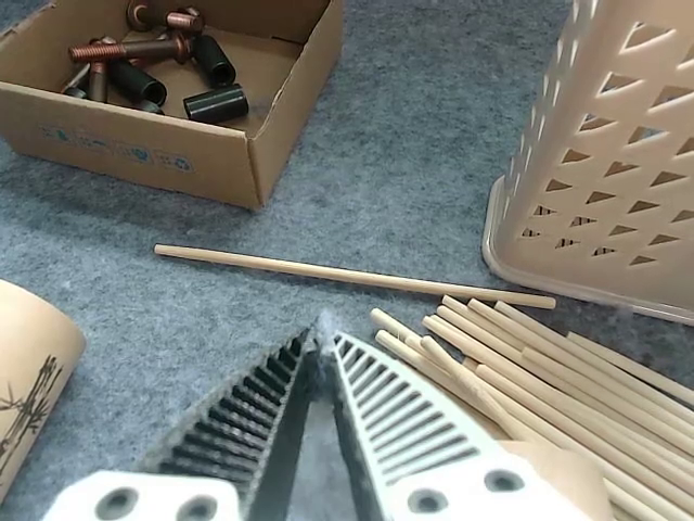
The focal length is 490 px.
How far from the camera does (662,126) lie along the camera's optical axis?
152 mm

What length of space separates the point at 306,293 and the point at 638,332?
0.154m

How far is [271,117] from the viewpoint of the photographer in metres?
0.233

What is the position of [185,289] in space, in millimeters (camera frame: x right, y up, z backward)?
(-77, -14, -236)

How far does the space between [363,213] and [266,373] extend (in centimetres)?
16.4

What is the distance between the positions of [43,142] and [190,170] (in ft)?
0.286

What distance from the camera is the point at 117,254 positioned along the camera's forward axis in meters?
0.247

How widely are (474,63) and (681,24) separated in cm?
22.6

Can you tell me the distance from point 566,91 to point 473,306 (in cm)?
9.9

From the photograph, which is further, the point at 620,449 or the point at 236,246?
the point at 236,246

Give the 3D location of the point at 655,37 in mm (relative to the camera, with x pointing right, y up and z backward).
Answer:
(84, 60, -132)

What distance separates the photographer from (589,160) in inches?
6.74

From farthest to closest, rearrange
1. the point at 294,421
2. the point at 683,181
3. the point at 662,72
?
the point at 683,181, the point at 662,72, the point at 294,421

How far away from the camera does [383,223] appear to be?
260 millimetres

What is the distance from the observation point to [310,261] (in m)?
0.246

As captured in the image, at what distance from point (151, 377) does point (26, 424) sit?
4.9 centimetres

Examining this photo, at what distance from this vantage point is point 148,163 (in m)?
0.254

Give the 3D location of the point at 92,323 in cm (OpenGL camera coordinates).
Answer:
(-11.6, -2.9, -22.5)

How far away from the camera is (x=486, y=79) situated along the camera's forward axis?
33.0 cm

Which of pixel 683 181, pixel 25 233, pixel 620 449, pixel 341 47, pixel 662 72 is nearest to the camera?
pixel 662 72

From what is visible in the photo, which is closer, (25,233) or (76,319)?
(76,319)

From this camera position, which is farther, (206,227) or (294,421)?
(206,227)

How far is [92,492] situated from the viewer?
71 millimetres
